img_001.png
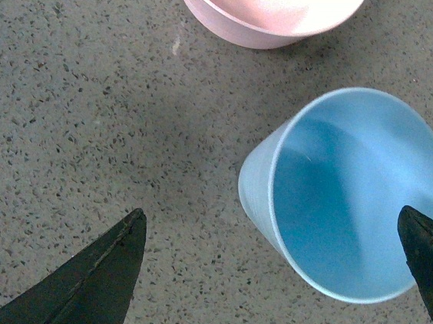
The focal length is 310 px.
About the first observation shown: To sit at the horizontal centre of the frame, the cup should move left.
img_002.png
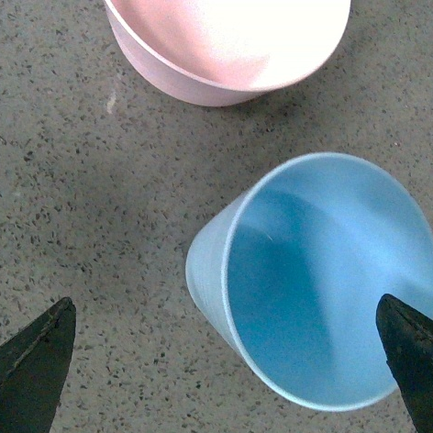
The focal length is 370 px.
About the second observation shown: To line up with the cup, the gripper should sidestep right.
